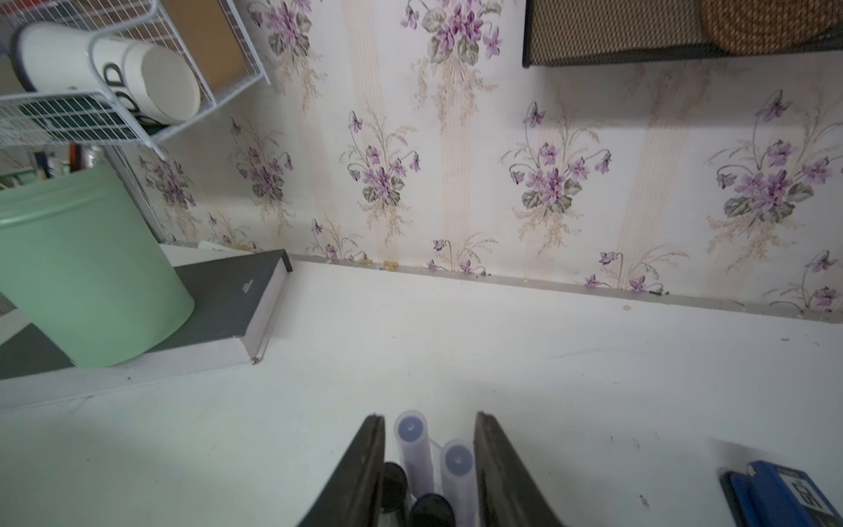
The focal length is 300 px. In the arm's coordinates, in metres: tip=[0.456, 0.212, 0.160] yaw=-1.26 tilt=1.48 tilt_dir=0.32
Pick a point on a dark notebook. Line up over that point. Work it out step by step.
Dark notebook: pixel (214, 280)
Going straight down, the gripper lands at: (438, 512)
Offset right in the picture ≈ -0.287 m
Offset up in the picture ≈ 0.259 m
Picture right, in the arm's axes = (cos(yaw), sin(yaw)) = (cos(-1.26), sin(-1.26)) = (0.306, -0.952)
Picture up, in the arm's axes = (-sin(yaw), cos(yaw)) = (0.952, 0.306)
Move = offset right × picture right + offset up × picture up = -0.287 × (0.306, -0.952) + 0.259 × (0.952, 0.306) = (0.159, 0.352) m
Target = tip + move = (0.456, 0.212) + (0.159, 0.352) = (0.615, 0.564) m
Length of the move = √(0.159² + 0.352²) = 0.386 m
Lined up to begin with (within 0.02 m)? 0.386 ≥ 0.02, so no
